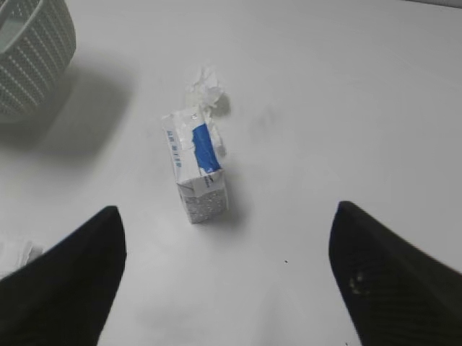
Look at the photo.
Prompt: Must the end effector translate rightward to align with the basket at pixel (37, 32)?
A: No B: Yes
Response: A

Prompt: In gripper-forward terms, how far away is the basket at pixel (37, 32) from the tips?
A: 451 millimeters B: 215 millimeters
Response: B

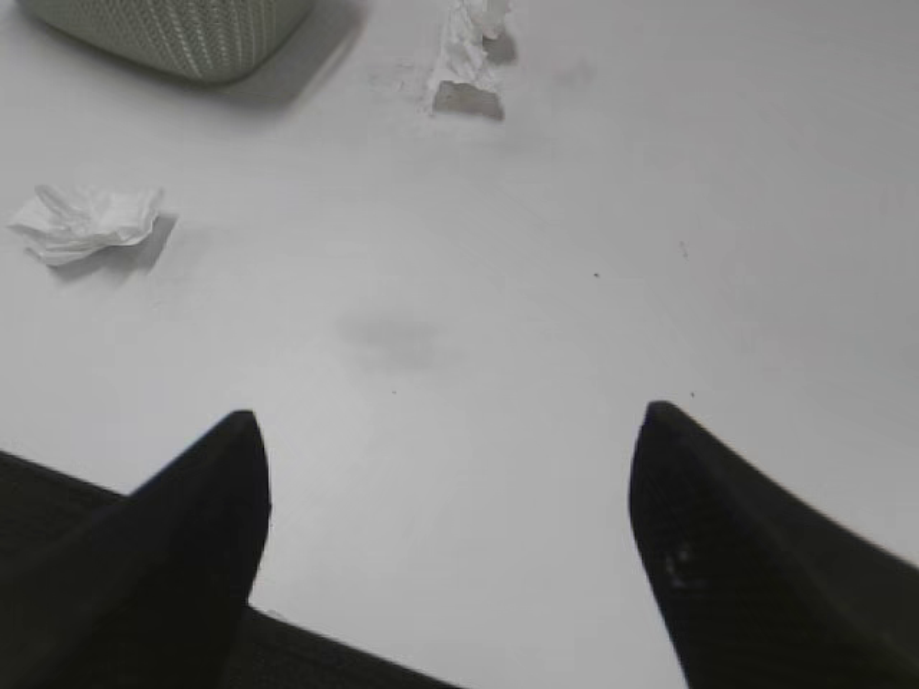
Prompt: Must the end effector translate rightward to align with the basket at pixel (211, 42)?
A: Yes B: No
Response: B

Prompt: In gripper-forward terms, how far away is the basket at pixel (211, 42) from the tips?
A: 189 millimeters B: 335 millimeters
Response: B

